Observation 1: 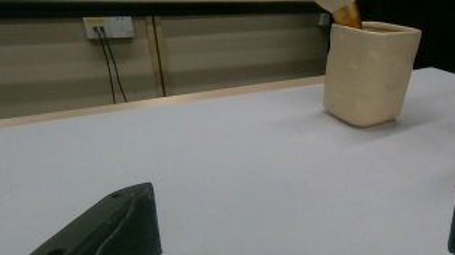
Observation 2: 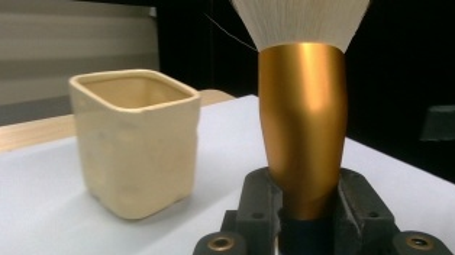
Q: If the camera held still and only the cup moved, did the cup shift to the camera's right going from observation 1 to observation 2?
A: No
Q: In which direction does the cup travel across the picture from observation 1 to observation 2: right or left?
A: Left
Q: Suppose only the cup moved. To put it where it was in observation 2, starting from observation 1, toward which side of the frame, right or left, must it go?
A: Left
